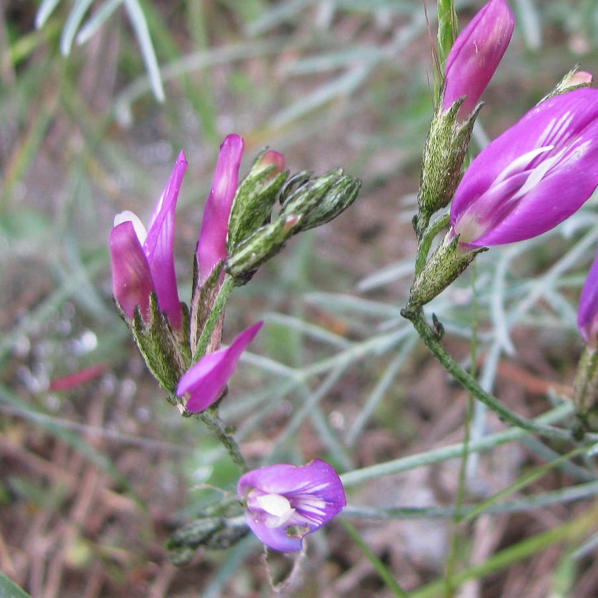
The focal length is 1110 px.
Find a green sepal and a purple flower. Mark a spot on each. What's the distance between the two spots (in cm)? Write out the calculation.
Green sepal: pixel (444, 159), depth: about 9.7 cm
Purple flower: pixel (539, 169), depth: about 9.4 cm
Difference across the image: about 0.8 cm
Depth difference = 9.7 - 9.4 = 0.3 cm
Total distance = sqrt(difference across the image^2 + depth difference^2) = sqrt(0.8^2 + 0.3^2) = 0.9 cm
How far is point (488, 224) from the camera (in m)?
0.095
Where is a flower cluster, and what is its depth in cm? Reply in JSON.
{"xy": [202, 323], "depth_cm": 10.4}
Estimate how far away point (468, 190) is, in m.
0.095
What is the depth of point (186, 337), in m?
0.106
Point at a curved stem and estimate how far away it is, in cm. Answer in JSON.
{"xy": [471, 382], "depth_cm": 9.9}
